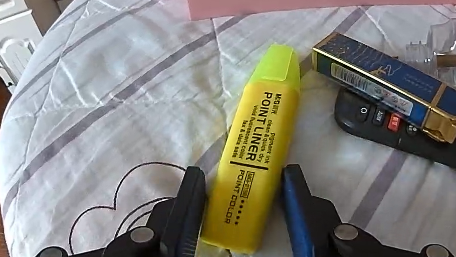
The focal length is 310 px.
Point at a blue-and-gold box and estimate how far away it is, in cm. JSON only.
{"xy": [390, 85], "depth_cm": 12.2}
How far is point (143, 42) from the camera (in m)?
0.185
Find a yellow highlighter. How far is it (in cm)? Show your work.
Location: (255, 150)
Edge pixels: (227, 139), (286, 157)
Size in the image = sqrt((286 - 227)**2 + (157 - 139)**2) = 62 px
True size ~ 2.4 cm
Distance = focal length * true size / size in the image = 310 * 2.4 / 62 = 12.0 cm
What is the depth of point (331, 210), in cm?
8.7
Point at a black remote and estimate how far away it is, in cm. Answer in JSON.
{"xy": [443, 140], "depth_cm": 11.2}
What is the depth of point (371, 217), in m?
0.105
